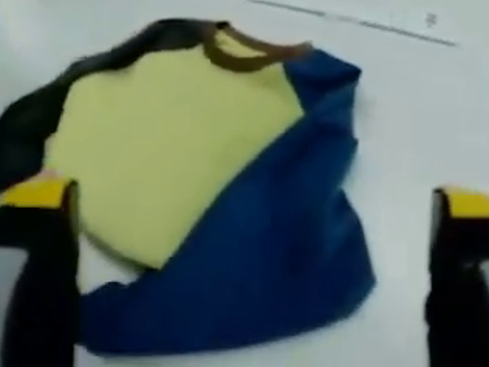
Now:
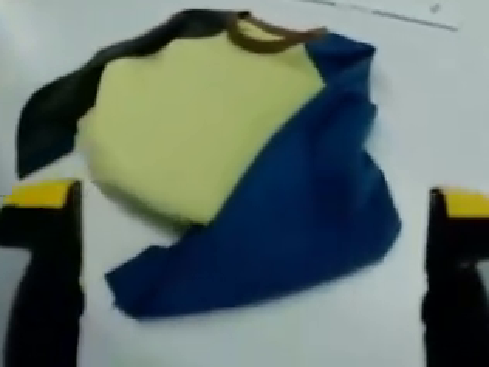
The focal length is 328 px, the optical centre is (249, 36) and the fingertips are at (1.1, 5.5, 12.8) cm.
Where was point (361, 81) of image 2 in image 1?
[343, 108]
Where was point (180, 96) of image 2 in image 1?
[146, 119]
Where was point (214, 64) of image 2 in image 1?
[186, 81]
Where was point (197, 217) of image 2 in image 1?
[150, 261]
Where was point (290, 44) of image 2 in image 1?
[268, 61]
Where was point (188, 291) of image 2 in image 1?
[146, 332]
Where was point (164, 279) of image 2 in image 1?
[123, 318]
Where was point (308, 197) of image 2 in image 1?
[273, 243]
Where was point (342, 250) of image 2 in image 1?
[306, 303]
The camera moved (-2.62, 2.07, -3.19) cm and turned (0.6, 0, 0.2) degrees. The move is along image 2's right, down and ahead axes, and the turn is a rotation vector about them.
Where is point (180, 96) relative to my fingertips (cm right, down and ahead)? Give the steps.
Match in image 1: (146, 119)
Lens distortion: too large to triangulate
Depth by eye ≈ 31.9 cm
Right of the camera ≈ -6.9 cm
Down from the camera ≈ 6.1 cm
From the fingertips = (right, down, depth) − fingertips = (-6.9, 6.1, 31.9) − (1.1, 5.5, 12.8) = (-8.0, 0.6, 19.1) cm
Is that point where the fingertips would close? no
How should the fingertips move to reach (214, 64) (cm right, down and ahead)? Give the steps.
Match in image 1: (186, 81)
Lens distortion: small
Without the rotation = (186, 81) rotated by (-0.6, 0, -0.2) degrees = (186, 85)
Shift in x = 186 − 214 = -28 px
Pixels from centre = 186 − 249 = -63 px
Depth = (focal length × move right − pixels from centre × move ahead) ÷ shift = (328 × (-2.62) − (-63) × (-3.19)) ÷ (-28) = (-859.36 − 200.97) ÷ (-28) = -1060.33 ÷ (-28) = 37.9 cm
Right of the camera = (x − centre x) × depth ÷ focal length = (214 − 249) × 37.9 ÷ 328 = -4.0 cm
Down from the camera = (y − centre y) × depth ÷ focal length = (64 − 36) × 37.9 ÷ 328 = 3.2 cm
From the fingertips = (right, down, depth) − fingertips = (-4.0, 3.2, 37.9) − (1.1, 5.5, 12.8) = (-5.1, -2.3, 25.1) cm
Is that point where the fingertips would close? no
